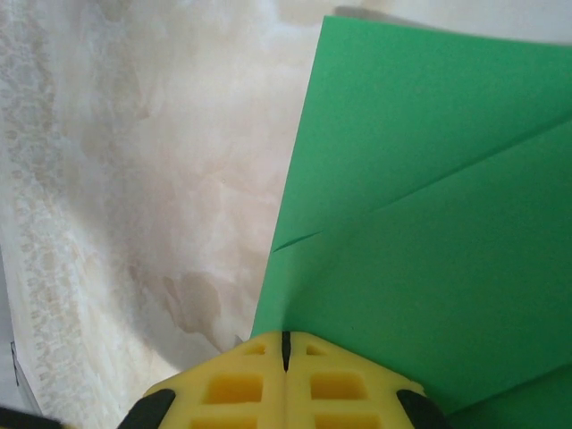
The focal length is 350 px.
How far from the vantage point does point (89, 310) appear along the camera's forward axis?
228 millimetres

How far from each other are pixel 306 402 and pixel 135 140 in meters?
0.127

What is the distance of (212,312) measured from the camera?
123 mm

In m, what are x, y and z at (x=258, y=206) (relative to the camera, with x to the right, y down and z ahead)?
(-0.008, -0.003, 0.099)

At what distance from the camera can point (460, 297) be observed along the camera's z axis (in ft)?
0.203

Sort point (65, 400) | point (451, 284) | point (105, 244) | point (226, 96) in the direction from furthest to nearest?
point (65, 400), point (105, 244), point (226, 96), point (451, 284)

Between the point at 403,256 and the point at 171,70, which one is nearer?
the point at 403,256

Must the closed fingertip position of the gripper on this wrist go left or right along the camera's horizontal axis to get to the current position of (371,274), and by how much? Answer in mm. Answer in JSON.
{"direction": "right", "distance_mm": 17}

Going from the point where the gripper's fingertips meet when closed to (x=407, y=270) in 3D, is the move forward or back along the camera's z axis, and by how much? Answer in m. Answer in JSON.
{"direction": "back", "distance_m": 0.025}

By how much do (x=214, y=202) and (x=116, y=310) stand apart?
0.395 ft

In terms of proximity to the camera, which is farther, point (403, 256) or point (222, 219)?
point (222, 219)

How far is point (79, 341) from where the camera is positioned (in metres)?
0.257

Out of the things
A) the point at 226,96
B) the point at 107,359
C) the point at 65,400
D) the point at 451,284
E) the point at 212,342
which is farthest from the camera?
the point at 65,400

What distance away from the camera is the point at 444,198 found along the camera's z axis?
61 millimetres

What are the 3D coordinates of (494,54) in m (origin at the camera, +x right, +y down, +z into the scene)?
(0.032, -0.025, 0.053)

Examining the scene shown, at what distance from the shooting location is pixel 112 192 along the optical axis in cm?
17.3

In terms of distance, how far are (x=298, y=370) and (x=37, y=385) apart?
504 mm

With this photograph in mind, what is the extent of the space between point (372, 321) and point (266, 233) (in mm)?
37

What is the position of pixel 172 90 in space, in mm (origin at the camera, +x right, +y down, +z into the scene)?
(-40, -45, 122)

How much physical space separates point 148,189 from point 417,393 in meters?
0.123

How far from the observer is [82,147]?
0.195m

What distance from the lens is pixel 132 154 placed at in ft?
0.495

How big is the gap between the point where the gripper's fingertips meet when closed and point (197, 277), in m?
0.049

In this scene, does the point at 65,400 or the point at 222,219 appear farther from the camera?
the point at 65,400

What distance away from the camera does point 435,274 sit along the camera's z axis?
0.064 m

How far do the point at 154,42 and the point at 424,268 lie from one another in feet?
0.394

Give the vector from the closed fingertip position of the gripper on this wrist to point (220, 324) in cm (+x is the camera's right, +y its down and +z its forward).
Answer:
(-2.3, 0.1, 2.7)
